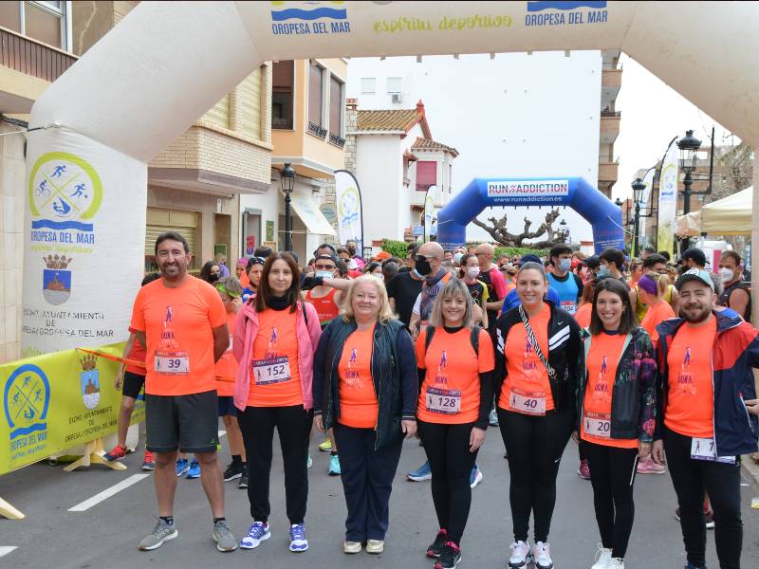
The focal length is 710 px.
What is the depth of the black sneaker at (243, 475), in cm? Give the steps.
Opposite edges: (244, 463), (243, 489)
Physical span across the line of sight ≈ 20.9 cm
Span in pixels = √((244 − 243)² + (489 − 463)²) = 26 px
Distance from the camera = focal length × physical span ÷ span in pixels = 710 × 20.9 ÷ 26 = 570.7 cm
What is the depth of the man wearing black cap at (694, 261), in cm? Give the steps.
Opposite edges: (679, 261), (706, 261)
Physical span across the line of sight ≈ 29.0 cm
Span in pixels = 706 − 679 = 27 px
Distance from the camera = focal length × physical span ÷ span in pixels = 710 × 29.0 ÷ 27 = 762.6 cm
